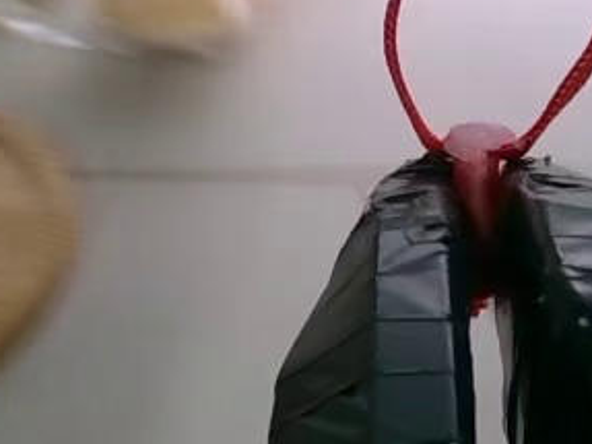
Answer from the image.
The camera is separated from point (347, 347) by 6.4 cm.
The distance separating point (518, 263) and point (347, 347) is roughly 2.1 cm.
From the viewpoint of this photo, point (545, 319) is 6.7 cm away.
